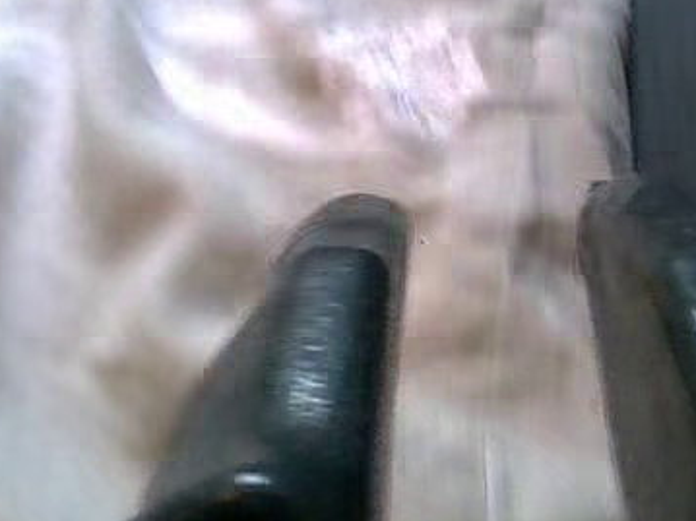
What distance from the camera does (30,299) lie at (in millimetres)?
212

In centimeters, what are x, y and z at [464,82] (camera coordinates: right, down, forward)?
(4.2, -6.5, 27.6)

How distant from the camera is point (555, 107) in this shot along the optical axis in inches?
10.73

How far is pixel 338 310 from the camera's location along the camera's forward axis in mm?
67

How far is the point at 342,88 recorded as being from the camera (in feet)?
0.89

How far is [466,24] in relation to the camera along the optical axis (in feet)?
0.95

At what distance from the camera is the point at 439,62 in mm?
280

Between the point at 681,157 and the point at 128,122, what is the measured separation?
0.602 ft

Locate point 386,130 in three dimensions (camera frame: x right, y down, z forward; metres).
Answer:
(0.013, -0.045, 0.268)

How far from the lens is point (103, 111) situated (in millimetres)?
245

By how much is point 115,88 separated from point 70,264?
6.4 centimetres

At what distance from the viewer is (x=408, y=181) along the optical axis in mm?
259

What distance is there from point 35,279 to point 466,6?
7.07 inches

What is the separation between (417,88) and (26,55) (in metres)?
0.12

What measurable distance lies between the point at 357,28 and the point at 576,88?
0.08 meters

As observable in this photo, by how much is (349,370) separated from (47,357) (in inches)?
6.38

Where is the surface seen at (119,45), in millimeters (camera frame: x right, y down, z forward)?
(-74, -70, 257)

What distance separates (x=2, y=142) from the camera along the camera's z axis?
22.9 centimetres
